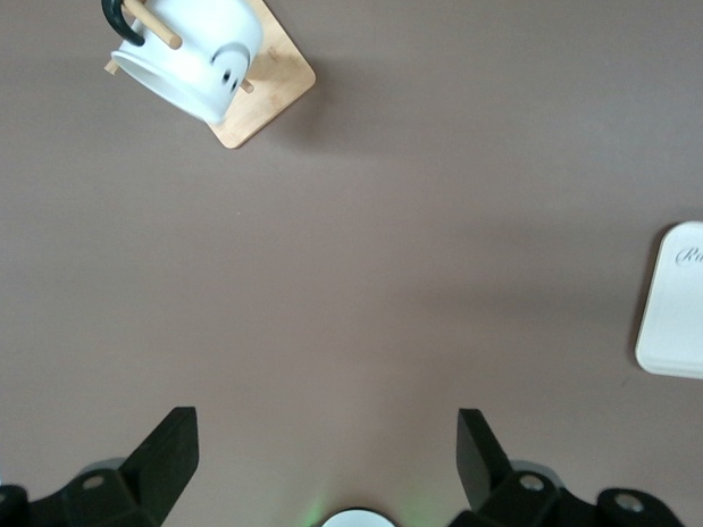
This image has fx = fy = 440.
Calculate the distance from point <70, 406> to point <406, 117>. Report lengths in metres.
0.714 metres

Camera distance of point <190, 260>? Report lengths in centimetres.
66.6 centimetres

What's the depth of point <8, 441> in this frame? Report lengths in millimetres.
761 millimetres

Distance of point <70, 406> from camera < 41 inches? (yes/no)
yes

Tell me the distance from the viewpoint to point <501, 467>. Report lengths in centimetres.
11.4 centimetres

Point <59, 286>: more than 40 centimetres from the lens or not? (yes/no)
yes

